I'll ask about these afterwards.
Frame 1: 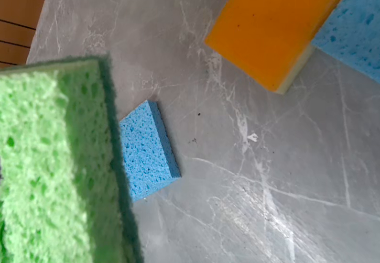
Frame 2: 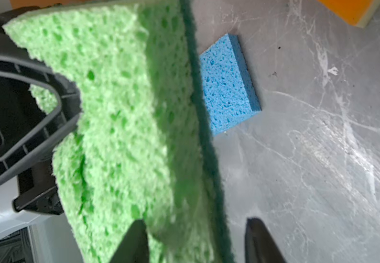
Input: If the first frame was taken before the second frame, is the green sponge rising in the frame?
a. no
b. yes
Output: b
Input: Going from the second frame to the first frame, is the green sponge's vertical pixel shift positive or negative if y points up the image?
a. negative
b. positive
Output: a
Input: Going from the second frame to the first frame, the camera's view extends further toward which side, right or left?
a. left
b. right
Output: b
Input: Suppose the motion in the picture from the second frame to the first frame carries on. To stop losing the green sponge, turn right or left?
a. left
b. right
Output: a
